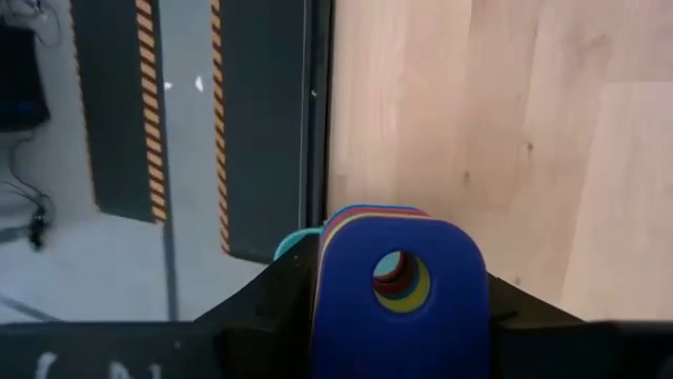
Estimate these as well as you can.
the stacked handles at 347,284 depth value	0.06 metres
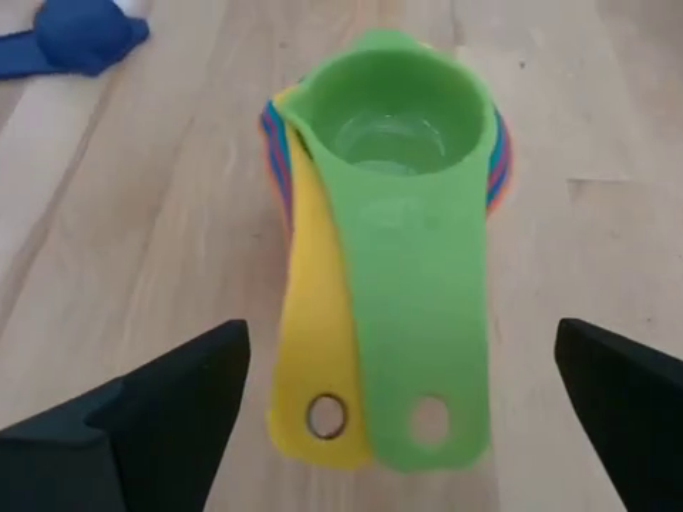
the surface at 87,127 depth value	0.23 metres
